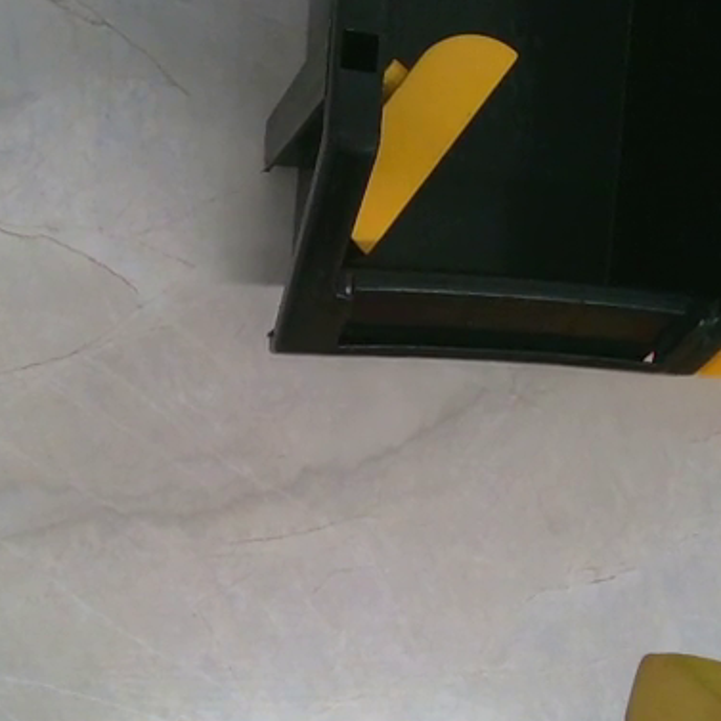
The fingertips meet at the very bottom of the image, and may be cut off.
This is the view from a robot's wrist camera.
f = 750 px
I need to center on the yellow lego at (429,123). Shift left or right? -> right
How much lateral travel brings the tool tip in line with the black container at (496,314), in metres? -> right: 0.05 m
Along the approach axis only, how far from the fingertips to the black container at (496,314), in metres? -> 0.11 m
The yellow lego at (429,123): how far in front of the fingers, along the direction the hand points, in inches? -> 5 in
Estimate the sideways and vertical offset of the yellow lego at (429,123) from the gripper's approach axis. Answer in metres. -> right: 0.04 m / up: 0.06 m
